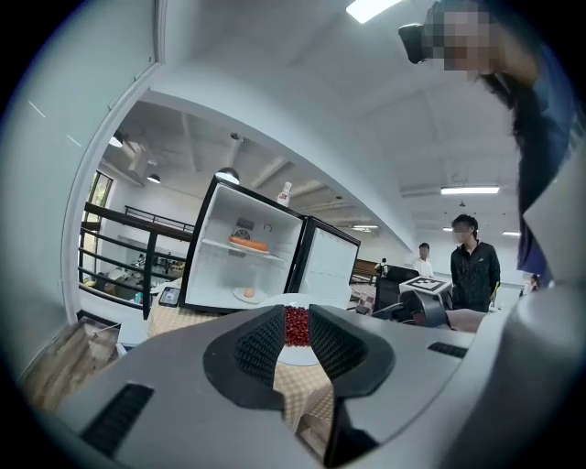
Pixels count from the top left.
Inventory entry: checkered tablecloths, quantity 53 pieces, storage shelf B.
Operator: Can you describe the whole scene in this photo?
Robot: A gripper with dark, ridged jaws reaches toward a table with a checkered cloth, where a white plate or bowl holds small dark red pieces. Behind it stands a small open refrigerator with a few items on its shelves. People stand on the right side of a bright indoor space with ceiling lights and dark railings.
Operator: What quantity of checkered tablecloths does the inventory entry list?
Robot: 53 pieces
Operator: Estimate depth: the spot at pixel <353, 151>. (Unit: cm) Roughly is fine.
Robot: 211
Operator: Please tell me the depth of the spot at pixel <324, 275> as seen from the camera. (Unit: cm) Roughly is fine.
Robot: 65
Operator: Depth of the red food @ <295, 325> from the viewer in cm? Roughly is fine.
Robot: 18
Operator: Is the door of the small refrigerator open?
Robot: Yes, the refrigerator door is open.
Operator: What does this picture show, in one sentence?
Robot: It shows a wide-angle view past a gripper's dark jaws toward a table with a small open fridge and a white dish of red pieces, with people nearby.
